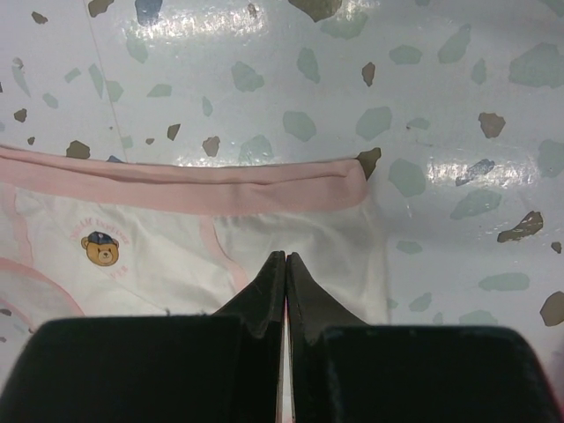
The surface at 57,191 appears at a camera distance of 20.3 centimeters.
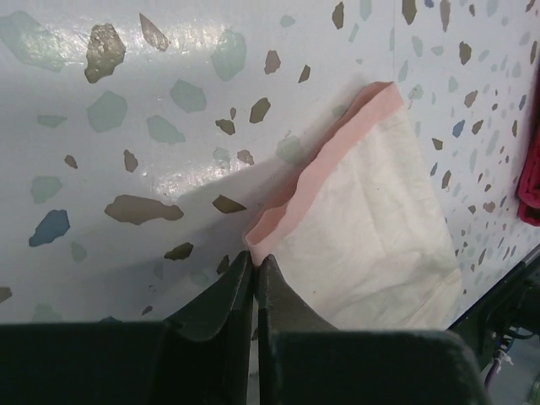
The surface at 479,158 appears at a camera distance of 30.2 centimeters.
